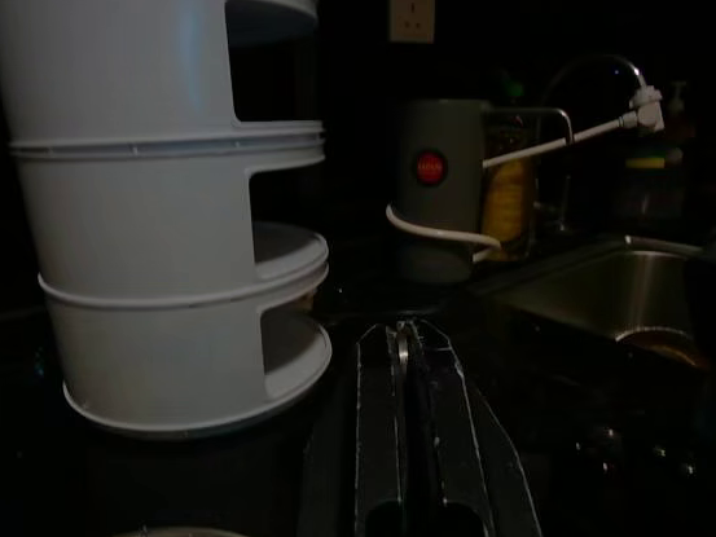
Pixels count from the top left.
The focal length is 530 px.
Operator: I want the one farther from the camera, the surface at 55,159 or the surface at 436,308.
Robot: The surface at 436,308, I'd say.
Operator: Compute the depth difference, the surface at 398,197 minus the surface at 91,294.
Robot: The surface at 398,197 is farther by 33.5 cm.
Operator: Please verify whether the lens is less than 40 cm from the surface at 451,293.
Robot: no
